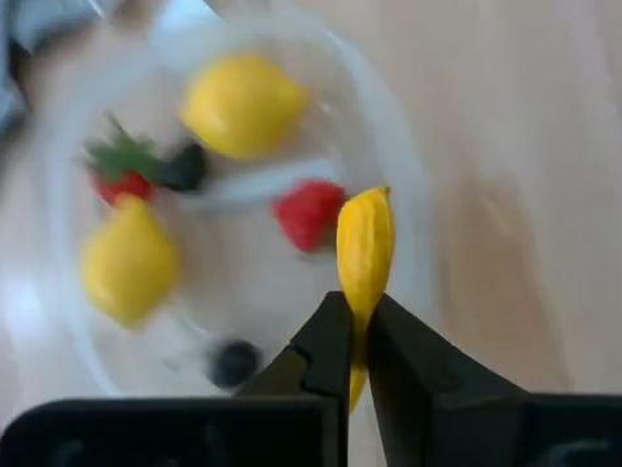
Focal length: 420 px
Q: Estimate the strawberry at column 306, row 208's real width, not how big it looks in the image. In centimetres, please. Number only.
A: 3.5
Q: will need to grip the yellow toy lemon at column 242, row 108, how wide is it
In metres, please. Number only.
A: 0.053
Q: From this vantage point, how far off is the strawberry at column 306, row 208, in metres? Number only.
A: 0.197
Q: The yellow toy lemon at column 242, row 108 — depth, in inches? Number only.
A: 7.8
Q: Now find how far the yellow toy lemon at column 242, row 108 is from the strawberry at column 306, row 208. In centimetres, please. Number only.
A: 5.6
